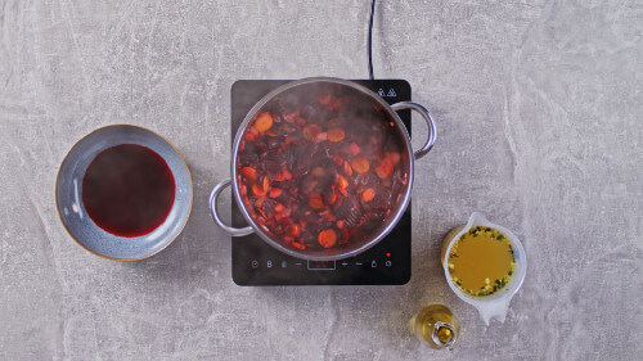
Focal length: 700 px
Input: How wide does the clear glass bottle near (436, 326) measure?
Output: Roughly 63 millimeters.
Input: width of the stainless steel pot near (351, 247)?
Output: Just about 247 millimeters.
Input: Estimate the distance from the camera to the stainless steel pot near (351, 247).
Output: That's 957 millimeters.
Input: how wide the ceramic bowl near (80, 213) is?
Output: Somewhere near 204 millimeters.
Input: How wide must the gripper open to fit around the blue glazed bowl rim near (162, 139)?
Output: It measures about 203 millimeters.
Input: how far away is the blue glazed bowl rim near (162, 139) from the camera in this shot
Output: 1029 millimeters from the camera.
